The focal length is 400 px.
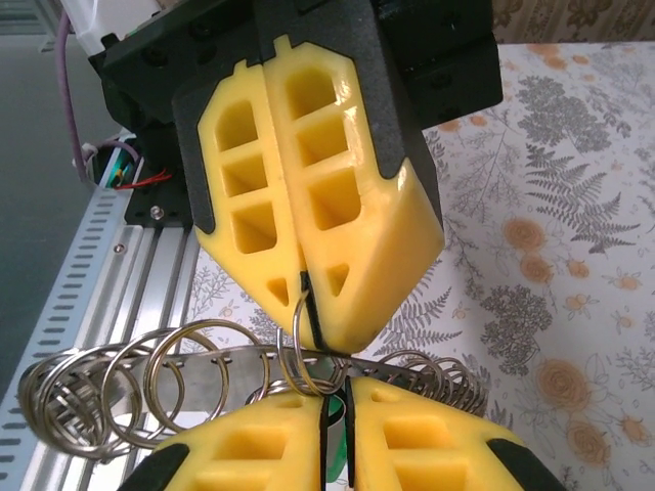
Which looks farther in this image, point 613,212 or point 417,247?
point 613,212

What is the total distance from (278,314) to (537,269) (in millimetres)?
354

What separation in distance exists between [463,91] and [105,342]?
13.51 inches

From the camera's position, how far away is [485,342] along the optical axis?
1.091 ft

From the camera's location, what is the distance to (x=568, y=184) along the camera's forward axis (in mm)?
432

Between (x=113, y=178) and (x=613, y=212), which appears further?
(x=113, y=178)

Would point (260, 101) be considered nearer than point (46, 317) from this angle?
Yes

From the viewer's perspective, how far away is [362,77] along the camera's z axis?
7.8cm

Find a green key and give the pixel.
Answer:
(333,440)

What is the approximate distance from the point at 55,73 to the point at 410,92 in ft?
2.125

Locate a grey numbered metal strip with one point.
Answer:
(230,380)

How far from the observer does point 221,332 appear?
340 millimetres

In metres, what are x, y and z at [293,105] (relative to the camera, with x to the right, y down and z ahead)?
(-0.008, -0.030, 0.085)

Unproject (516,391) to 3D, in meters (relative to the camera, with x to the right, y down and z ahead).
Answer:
(0.145, 0.114, 0.309)

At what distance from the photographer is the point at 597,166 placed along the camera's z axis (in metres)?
0.447

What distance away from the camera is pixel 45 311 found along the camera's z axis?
0.355 meters

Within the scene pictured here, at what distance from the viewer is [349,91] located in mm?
79

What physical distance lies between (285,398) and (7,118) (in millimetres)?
627

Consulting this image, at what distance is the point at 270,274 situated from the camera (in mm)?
83
